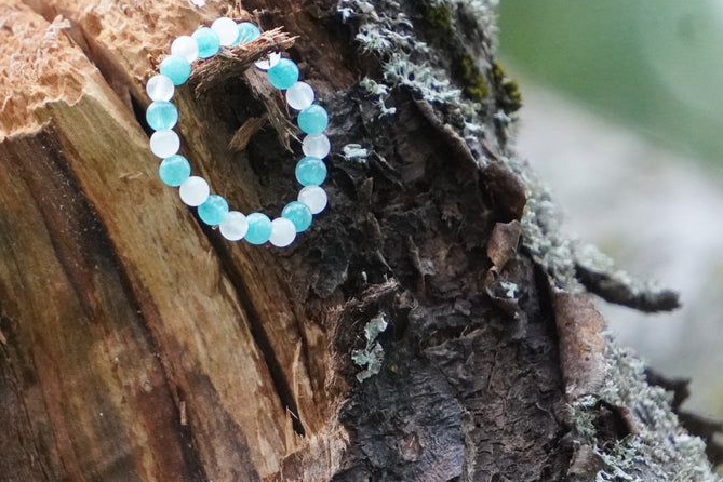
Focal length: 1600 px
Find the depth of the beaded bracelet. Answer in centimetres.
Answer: 45.4 cm
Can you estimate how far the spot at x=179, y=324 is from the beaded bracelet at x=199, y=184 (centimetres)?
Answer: 4.4 cm
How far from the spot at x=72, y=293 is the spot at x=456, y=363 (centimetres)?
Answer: 11.3 cm
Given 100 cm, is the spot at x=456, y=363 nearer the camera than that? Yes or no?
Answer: Yes
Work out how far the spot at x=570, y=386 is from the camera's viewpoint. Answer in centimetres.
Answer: 46.3 cm
